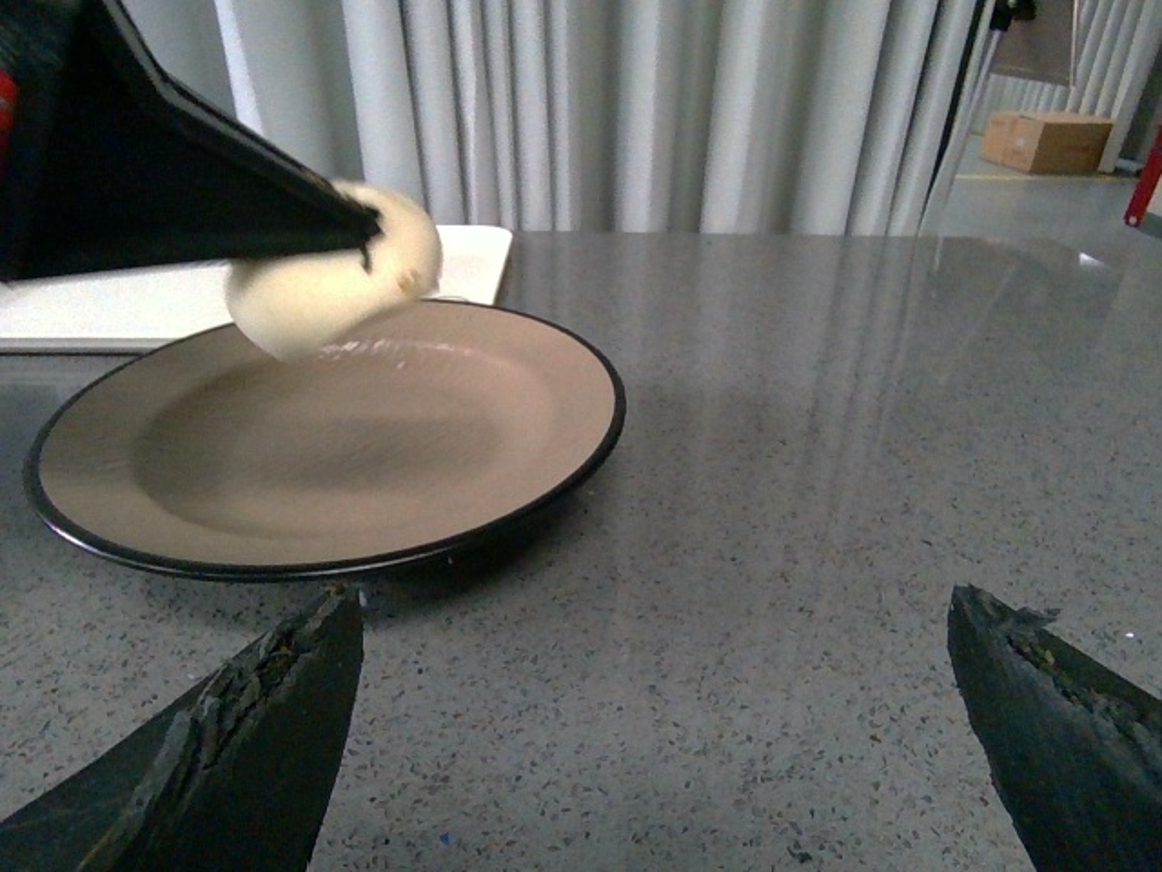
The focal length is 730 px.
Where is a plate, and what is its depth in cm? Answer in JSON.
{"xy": [211, 462], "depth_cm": 29.7}
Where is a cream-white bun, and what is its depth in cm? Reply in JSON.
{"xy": [293, 304], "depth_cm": 19.9}
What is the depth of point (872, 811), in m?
0.194
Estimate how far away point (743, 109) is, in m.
0.661
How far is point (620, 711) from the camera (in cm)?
22.2
